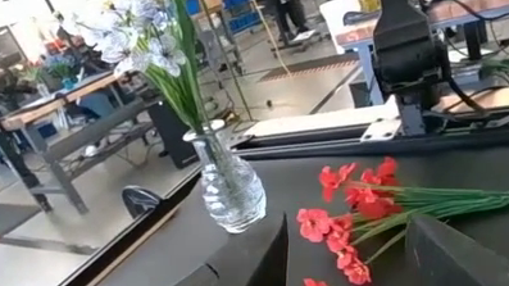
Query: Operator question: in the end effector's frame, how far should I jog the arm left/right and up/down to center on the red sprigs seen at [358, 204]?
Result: right: 3.3cm and down: 12.8cm
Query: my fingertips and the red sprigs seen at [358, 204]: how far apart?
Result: about 31.2cm
